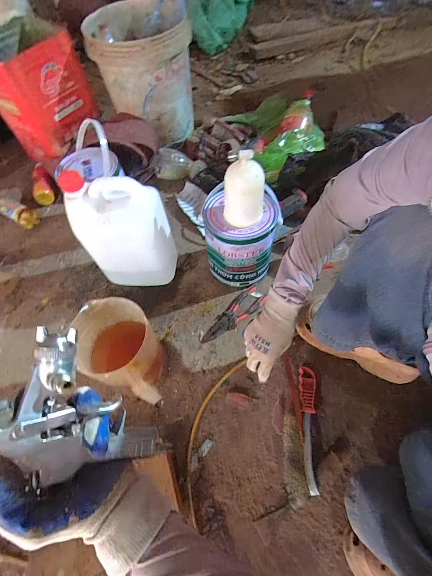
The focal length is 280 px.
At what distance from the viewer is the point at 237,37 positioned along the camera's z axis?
1.425 metres

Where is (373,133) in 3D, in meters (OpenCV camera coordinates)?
(0.421, -0.411, 0.756)

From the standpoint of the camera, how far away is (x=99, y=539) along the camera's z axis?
0.233 metres

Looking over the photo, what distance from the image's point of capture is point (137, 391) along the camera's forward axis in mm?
444

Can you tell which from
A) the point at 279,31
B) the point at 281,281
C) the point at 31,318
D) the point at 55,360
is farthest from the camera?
the point at 279,31

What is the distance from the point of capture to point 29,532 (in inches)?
7.94

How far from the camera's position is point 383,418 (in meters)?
0.568

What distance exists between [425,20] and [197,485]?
215.5 centimetres

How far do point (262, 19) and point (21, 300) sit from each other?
1775mm

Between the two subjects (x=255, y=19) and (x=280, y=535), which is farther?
(x=255, y=19)

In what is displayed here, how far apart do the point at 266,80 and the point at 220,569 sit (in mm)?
1613

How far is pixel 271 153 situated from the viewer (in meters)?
0.816

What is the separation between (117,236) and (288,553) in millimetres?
663

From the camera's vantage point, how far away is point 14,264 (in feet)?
2.732

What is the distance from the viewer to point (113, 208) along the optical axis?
56.5cm

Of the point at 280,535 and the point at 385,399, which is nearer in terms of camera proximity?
the point at 280,535

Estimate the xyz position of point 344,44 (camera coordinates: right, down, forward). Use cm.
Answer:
(56.0, -106.5, 124.0)

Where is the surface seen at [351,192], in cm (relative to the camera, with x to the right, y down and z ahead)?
(16.7, -11.7, 34.8)

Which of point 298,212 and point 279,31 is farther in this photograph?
point 279,31

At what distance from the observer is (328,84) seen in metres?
1.107

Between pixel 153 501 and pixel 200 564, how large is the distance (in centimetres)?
6.1

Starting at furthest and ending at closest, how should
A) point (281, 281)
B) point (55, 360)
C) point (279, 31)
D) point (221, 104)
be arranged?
point (279, 31) → point (221, 104) → point (281, 281) → point (55, 360)

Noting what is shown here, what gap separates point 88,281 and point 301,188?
2.110 ft
